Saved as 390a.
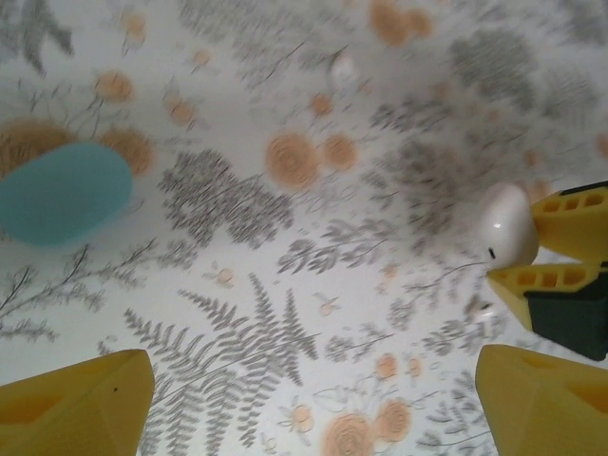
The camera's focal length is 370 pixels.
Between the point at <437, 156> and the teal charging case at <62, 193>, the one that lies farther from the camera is the point at <437, 156>.
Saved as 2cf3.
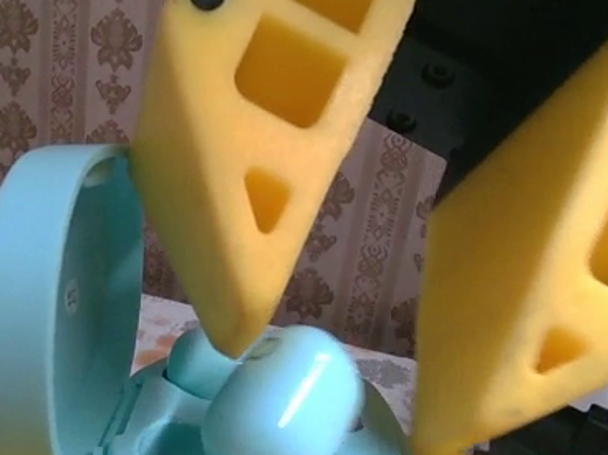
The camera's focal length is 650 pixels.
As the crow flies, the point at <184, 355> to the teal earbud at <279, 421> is 1 inch.
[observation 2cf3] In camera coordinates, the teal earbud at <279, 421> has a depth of 3 inches.
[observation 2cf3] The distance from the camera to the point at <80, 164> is 3 inches.
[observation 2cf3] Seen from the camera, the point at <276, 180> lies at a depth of 3 inches.
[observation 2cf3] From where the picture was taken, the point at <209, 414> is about 3 inches away.
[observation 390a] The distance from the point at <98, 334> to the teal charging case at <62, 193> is 3 inches.
